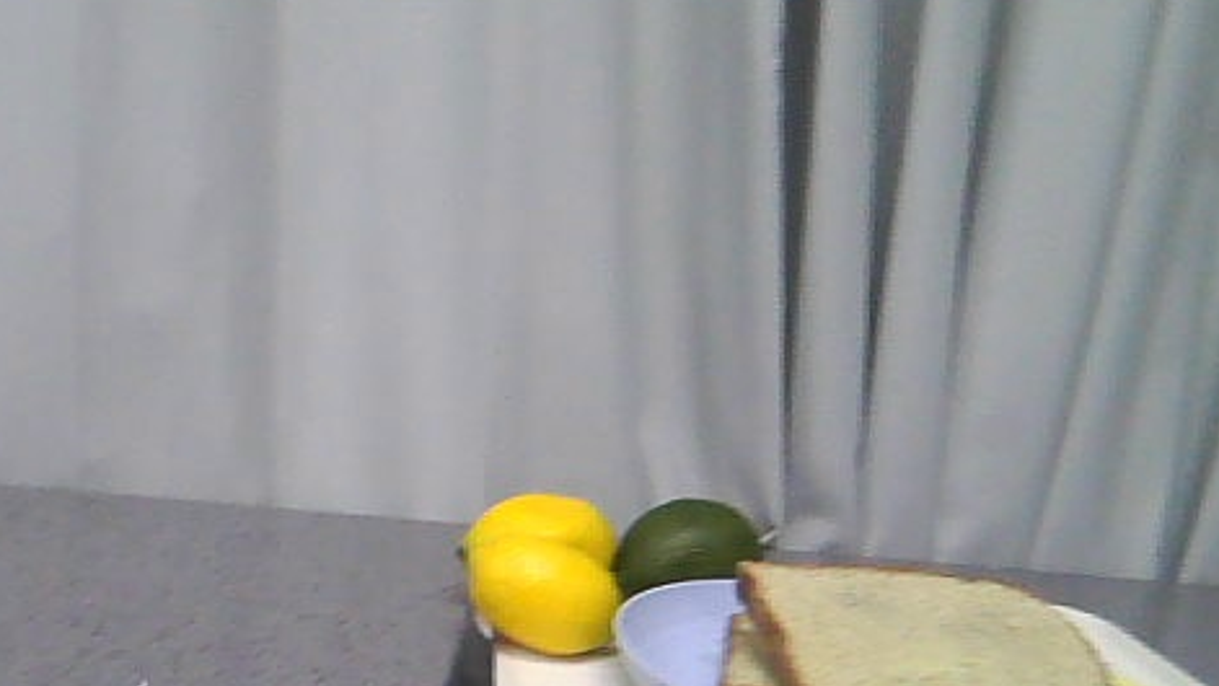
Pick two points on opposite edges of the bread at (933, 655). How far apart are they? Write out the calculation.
Physical span ≈ 14.1 cm
Endpoints: (763, 646), (1102, 664)
Span in the image = sqrt((1102 - 763)^2 + (664 - 646)^2) = 339 px
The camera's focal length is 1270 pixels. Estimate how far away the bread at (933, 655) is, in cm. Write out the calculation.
Depth = focal length * physical span / span in the image = 1270 * 14.1 / 339 = 52.8 cm
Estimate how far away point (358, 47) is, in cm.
74.2
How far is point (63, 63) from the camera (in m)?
0.727
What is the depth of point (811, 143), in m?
0.767
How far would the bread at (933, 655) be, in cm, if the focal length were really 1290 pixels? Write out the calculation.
Depth = focal length * physical span / span in the image = 1290 * 14.1 / 339 = 53.7 cm
